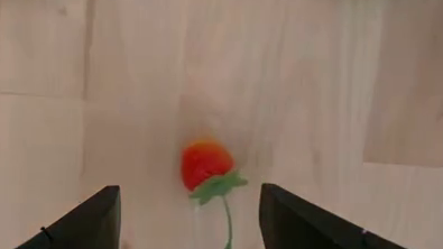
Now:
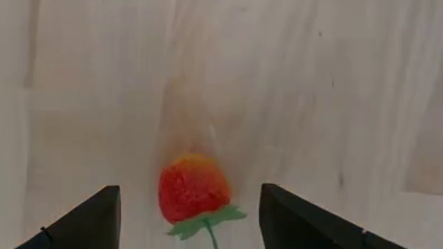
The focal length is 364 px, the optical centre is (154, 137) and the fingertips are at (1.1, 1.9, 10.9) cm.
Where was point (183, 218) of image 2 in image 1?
[199, 183]
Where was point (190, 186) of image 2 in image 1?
[203, 161]
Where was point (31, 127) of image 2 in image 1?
[85, 127]
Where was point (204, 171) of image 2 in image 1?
[213, 150]
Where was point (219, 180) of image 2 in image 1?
[224, 155]
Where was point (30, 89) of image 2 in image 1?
[86, 100]
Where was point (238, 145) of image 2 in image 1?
[237, 133]
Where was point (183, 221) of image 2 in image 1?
[199, 186]
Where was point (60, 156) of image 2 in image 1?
[104, 147]
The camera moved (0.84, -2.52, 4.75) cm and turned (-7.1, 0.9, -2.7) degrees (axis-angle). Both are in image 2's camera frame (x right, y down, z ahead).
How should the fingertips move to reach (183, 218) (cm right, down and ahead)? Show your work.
Match in image 1: (199, 183)
Lens distortion: small
Corrected for the turn = (199, 183) rotated by (7.1, -0.9, 2.7) degrees = (192, 140)
Disparity in y = 140 - 218 = -78 px
Pixels from centre = 140 - 137 = 3 px
Depth = (focal length × move down - pixels from centre × move ahead) / disparity = (364 × (-2.52) - 3 × 4.75) / (-78) = (-917.28 - 14.25) / (-78) = -931.53 / (-78) = 11.9 cm
Right of the camera = (x - centre x) × depth / focal length = (183 - 154) × 11.9 / 364 = 0.9 cm
Down from the camera = (y - centre y) × depth / focal length = (218 - 137) × 11.9 / 364 = 2.6 cm
From the fingertips = (right, down, depth) - fingertips = (0.9, 2.6, 11.9) - (1.1, 1.9, 10.9) = (-0.2, 0.7, 1.0) cm
Is that point where the fingertips would close? maybe
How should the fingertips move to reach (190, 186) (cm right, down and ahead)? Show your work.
Match in image 1: (203, 161)
Lens distortion: small
Corrected for the turn = (203, 161) rotated by (7.1, -0.9, 2.7) degrees = (197, 118)
Disparity in y = 118 - 186 = -68 px
Pixels from centre = 118 - 137 = -19 px
Depth = (focal length × move down - pixels from centre × move ahead) / disparity = (364 × (-2.52) - (-19) × 4.75) / (-68) = (-917.28 - (-90.25)) / (-68) = -827.03 / (-68) = 12.2 cm
Right of the camera = (x - centre x) × depth / focal length = (190 - 154) × 12.2 / 364 = 1.2 cm
Down from the camera = (y - centre y) × depth / focal length = (186 - 137) × 12.2 / 364 = 1.6 cm
From the fingertips = (right, down, depth) - fingertips = (1.2, 1.6, 12.2) - (1.1, 1.9, 10.9) = (0.1, -0.3, 1.3) cm
Is that point where the fingertips would close? maybe
